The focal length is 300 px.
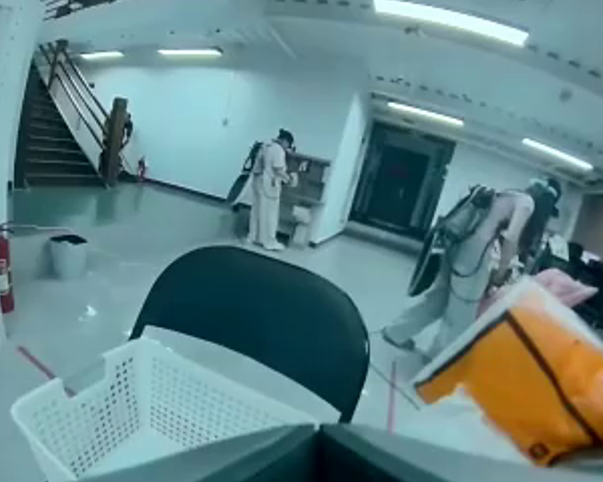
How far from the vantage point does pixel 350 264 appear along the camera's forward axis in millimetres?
3998

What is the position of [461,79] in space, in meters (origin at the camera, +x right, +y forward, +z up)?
(2.121, 3.600, 2.236)

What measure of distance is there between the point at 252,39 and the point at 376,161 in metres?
3.02

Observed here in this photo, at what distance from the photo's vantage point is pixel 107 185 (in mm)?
4040

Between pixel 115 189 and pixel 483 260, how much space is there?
4.70 meters

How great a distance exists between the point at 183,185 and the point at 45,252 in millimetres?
3460

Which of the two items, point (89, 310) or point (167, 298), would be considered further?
point (89, 310)

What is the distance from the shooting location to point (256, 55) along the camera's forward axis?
4337mm

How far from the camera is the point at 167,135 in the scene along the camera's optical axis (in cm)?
494.6

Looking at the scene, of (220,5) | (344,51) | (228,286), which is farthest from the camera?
(344,51)

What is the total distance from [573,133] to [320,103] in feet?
12.68

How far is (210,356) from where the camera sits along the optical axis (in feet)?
4.71

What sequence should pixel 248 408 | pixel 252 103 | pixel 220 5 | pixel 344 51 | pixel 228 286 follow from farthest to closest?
pixel 252 103, pixel 344 51, pixel 220 5, pixel 228 286, pixel 248 408

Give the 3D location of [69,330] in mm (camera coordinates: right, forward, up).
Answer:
(-1191, 1294, -429)

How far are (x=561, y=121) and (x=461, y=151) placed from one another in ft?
6.03

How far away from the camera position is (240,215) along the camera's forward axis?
13.989ft

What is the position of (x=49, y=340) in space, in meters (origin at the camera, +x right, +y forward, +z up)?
(-1.219, 1.171, -0.447)

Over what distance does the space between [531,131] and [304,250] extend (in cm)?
399.8

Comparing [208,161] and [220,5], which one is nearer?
[220,5]

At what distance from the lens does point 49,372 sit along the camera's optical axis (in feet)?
3.24

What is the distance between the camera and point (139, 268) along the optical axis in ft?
7.30

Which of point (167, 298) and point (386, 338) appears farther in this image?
point (386, 338)

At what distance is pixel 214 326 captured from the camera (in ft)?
1.73
